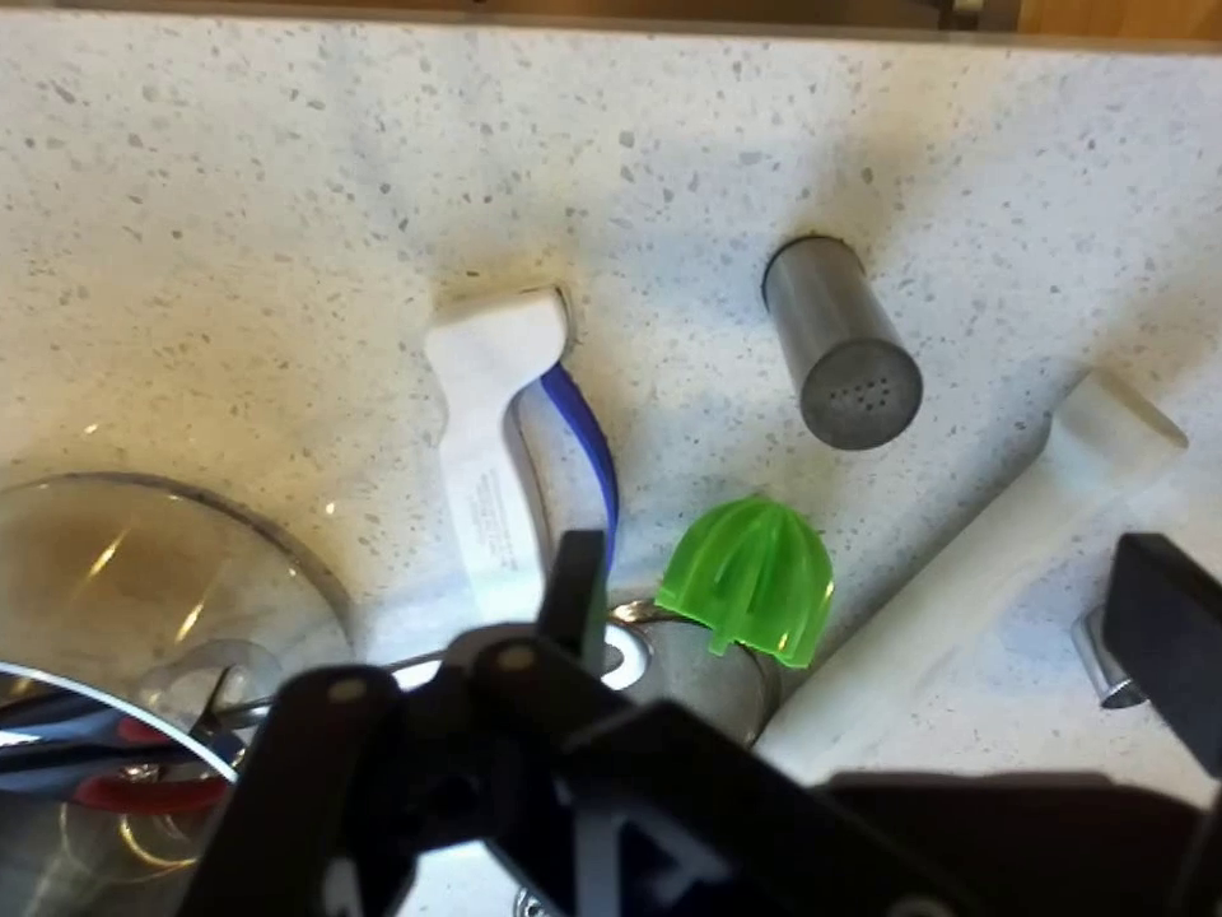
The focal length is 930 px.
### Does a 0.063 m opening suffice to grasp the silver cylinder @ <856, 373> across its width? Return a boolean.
True

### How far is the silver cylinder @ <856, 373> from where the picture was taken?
23.5 cm

